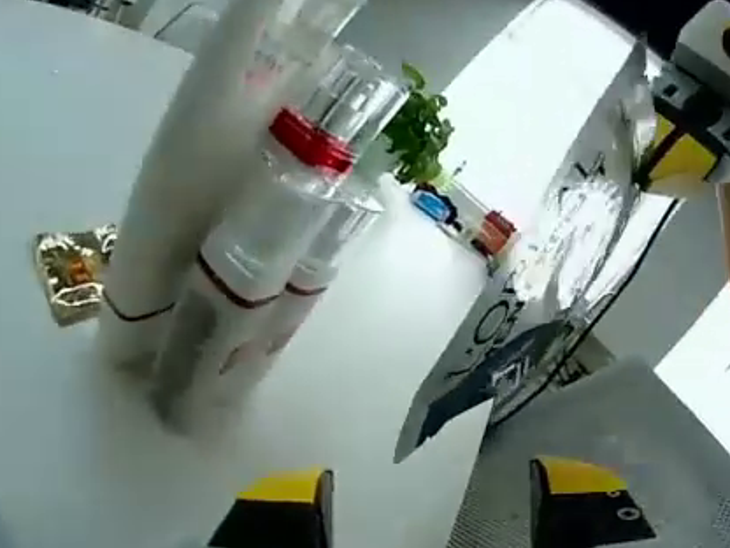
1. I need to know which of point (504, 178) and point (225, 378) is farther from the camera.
point (504, 178)
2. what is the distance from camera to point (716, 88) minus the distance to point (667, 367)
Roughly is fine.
-174 cm
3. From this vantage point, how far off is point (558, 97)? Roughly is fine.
207 cm
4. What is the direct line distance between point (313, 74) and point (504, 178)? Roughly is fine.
241 cm
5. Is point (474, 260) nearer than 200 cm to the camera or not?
yes
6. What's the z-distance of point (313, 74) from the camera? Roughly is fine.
13 cm
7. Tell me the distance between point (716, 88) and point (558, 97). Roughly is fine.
247 cm
